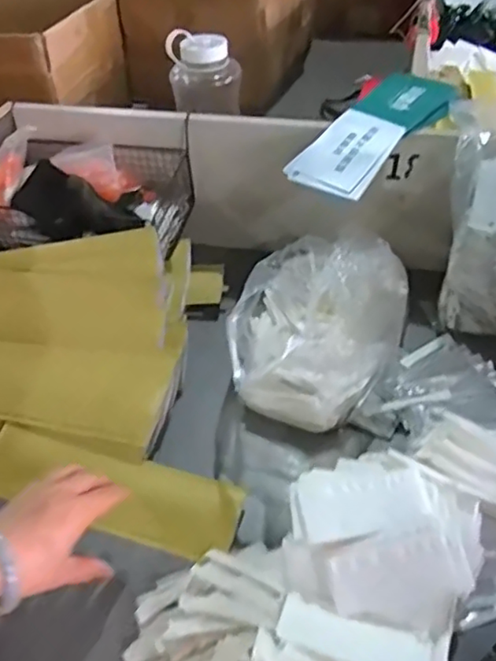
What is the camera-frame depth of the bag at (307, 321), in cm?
67.0
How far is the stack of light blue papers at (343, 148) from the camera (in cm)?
70.8
